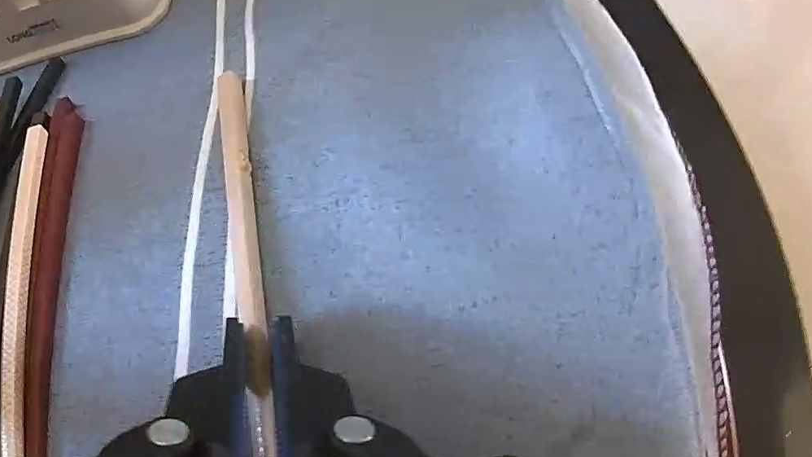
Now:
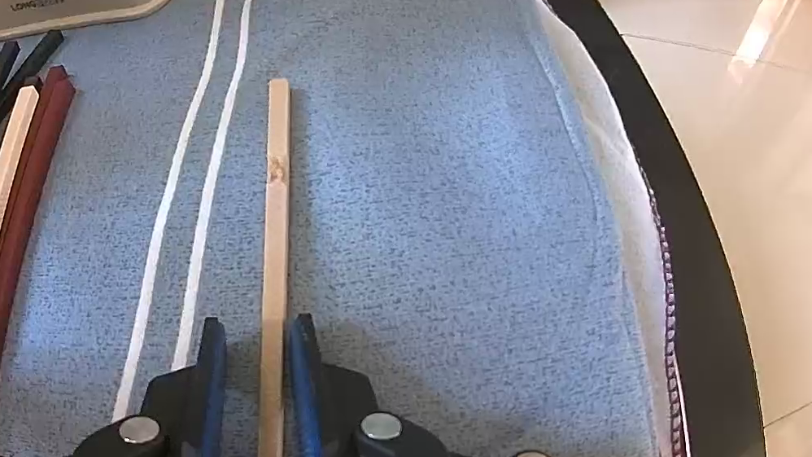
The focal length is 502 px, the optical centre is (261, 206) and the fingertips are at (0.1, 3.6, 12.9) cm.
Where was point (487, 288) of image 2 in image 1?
[530, 300]
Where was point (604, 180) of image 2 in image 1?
[642, 165]
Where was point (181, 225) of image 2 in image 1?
[210, 261]
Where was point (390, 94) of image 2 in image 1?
[412, 94]
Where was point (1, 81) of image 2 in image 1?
[8, 119]
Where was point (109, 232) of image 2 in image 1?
[140, 274]
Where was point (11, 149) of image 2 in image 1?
[28, 190]
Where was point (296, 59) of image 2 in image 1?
[309, 65]
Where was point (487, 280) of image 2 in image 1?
[530, 291]
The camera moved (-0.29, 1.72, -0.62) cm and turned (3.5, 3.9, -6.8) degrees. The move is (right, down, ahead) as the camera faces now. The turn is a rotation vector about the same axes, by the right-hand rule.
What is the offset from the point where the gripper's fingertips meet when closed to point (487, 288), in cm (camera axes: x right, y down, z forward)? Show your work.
Same point in image 1: (530, 300)
Lens distortion: too large to triangulate
Depth by eye: about 12.4 cm
Right of the camera: about 6.1 cm
Down from the camera: about 2.2 cm
From the fingertips = (right, down, depth) - fingertips = (6.1, 2.2, 12.4) - (0.1, 3.6, 12.9) = (6.0, -1.4, -0.5) cm
If I closed now, would that point be between the fingertips? no
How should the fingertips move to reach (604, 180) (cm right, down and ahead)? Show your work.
Same point in image 1: (642, 165)
Lens distortion: too large to triangulate
Depth by eye: about 13.4 cm
Right of the camera: about 11.1 cm
Down from the camera: about -0.9 cm
From the fingertips = (right, down, depth) - fingertips = (11.1, -0.9, 13.4) - (0.1, 3.6, 12.9) = (11.0, -4.5, 0.5) cm
If I closed now, would that point be between the fingertips? no
